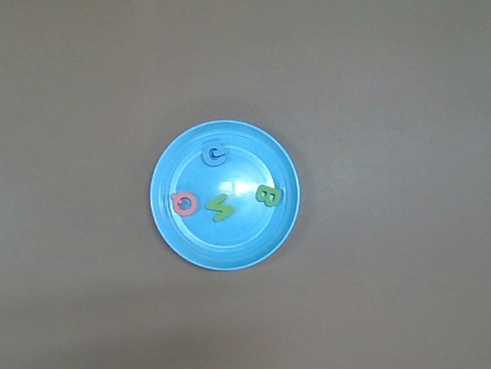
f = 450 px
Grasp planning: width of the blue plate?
around 0.199 m
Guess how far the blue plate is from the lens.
around 0.618 m
